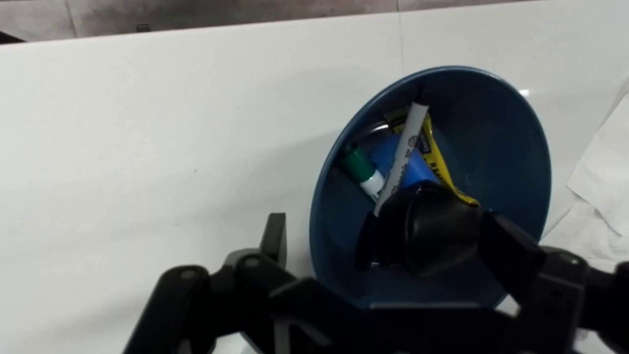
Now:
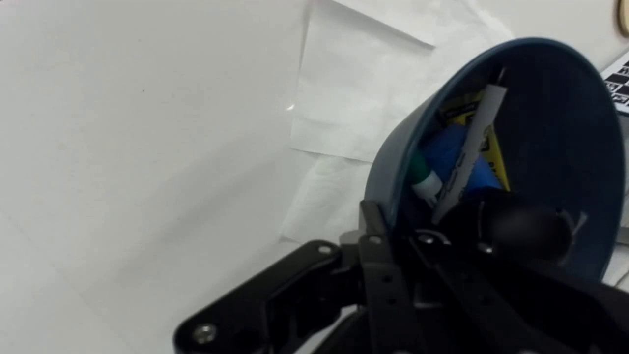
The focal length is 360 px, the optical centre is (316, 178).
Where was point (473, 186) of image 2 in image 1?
moved
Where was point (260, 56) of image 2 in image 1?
[587, 109]
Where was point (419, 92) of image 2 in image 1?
out of view
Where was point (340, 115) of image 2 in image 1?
[609, 175]
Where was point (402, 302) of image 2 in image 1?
on the gripper
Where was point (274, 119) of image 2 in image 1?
[573, 159]
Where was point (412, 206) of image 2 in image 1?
moved
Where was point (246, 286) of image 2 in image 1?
on the gripper
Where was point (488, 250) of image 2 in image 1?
on the gripper
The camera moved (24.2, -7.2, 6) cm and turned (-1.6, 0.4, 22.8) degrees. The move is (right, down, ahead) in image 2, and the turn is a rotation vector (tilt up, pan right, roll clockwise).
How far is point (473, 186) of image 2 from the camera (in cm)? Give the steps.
Match in image 1: it moved, so can't triangulate
Depth ≈ 17.9 cm
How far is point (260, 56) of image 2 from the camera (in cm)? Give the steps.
Match in image 1: (587, 109)
Lens distortion: small
Corrected for the turn = (587, 109) rotated by (1.6, -0.4, -22.8) degrees = (536, -1)
Parallax in x = 536 − 260 = 276 px
Pixels from centre = 536 − 316 = 220 px
Depth = (focal length × move right − pixels from centre × move ahead) / parallax = (360 × 24.2 − 220 × 6) / 276 = (8712 − 1320) / 276 = 7392 / 276 = 26.8 cm
